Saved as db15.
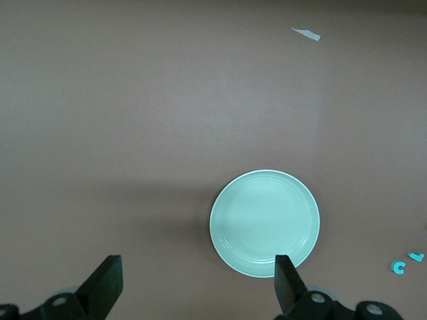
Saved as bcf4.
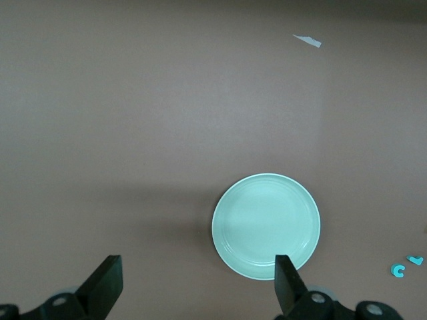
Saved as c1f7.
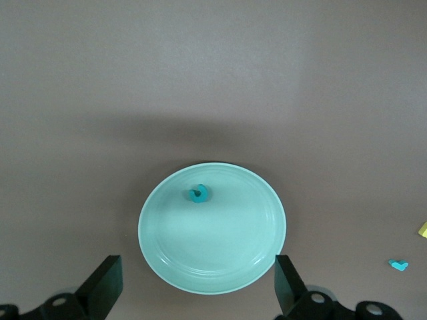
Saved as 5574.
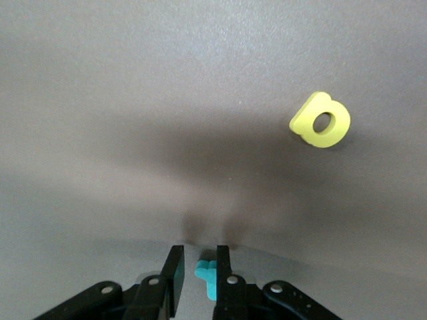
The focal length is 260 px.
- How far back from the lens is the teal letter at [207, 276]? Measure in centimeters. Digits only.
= 15.3
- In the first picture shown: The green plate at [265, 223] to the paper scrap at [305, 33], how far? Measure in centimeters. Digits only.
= 35.4
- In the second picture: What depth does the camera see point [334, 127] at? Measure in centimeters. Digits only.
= 48.5
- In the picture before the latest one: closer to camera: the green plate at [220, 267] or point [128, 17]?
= point [128, 17]
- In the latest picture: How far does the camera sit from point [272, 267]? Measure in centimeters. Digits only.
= 16.4
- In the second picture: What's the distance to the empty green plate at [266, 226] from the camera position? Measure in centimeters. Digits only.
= 48.6
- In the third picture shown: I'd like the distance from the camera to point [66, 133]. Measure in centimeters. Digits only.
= 32.4
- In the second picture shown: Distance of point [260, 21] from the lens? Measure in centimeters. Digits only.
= 47.1
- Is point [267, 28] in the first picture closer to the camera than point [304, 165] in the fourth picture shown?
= No.
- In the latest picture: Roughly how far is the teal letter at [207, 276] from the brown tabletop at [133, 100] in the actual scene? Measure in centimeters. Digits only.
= 11.0
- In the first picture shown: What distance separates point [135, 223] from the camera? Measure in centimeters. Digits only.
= 48.1
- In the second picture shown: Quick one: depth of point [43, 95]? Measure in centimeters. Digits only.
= 47.0
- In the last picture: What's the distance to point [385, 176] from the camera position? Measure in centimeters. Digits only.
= 14.1
